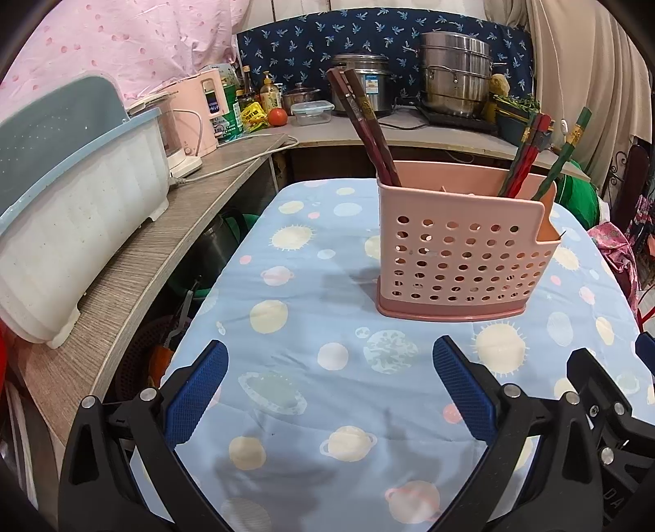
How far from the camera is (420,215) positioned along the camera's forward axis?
0.573 feet

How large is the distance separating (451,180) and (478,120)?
0.765 meters

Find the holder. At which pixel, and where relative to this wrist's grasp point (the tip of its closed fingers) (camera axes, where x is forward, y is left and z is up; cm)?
[463,262], offset (6.2, -11.5, 3.7)

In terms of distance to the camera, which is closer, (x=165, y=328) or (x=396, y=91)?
(x=165, y=328)

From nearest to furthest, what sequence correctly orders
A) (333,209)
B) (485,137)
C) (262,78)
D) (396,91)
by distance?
(333,209), (485,137), (262,78), (396,91)

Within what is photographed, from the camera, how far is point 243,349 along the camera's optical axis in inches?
9.73

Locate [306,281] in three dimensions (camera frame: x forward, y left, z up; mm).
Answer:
(310, 27, -20)

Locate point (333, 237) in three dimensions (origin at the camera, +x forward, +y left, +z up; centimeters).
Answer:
(36.9, -0.7, 4.1)

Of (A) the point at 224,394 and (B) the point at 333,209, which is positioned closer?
(A) the point at 224,394

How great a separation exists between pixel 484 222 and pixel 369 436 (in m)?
0.194

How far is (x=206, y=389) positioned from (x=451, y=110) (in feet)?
3.179

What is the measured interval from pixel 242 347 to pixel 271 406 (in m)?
0.075

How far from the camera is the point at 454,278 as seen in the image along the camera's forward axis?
0.679ft

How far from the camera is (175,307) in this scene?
54.6cm

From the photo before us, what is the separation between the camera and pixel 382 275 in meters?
0.233

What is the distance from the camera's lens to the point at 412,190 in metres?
0.162

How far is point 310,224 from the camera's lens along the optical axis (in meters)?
0.399

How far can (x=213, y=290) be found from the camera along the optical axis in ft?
1.042
